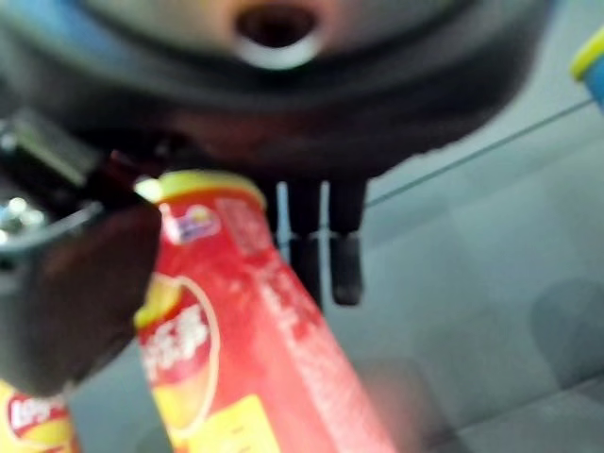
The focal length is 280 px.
(1) How far is point (360, 337) from where the picture was taken?
(a) 252 millimetres
(b) 536 millimetres
Solution: (a)
(2) Depth estimate for point (586, 350), please.
(a) 53 millimetres
(b) 444 millimetres
(c) 107 millimetres
(d) 218 millimetres
Solution: (d)
(3) Find how much deeper point (504, 327) is than point (80, 30) in this image.
(a) 95 millimetres
(b) 195 millimetres
Solution: (b)
(4) depth of point (333, 247)
(a) 14 millimetres
(b) 30 millimetres
(c) 125 millimetres
(d) 61 millimetres
Solution: (c)
(5) What's the depth of point (433, 40) in this frame?
(a) 46 millimetres
(b) 88 millimetres
(c) 13 millimetres
(d) 24 millimetres
Solution: (a)
(6) Give me the depth of point (410, 196).
(a) 265 millimetres
(b) 400 millimetres
Solution: (a)
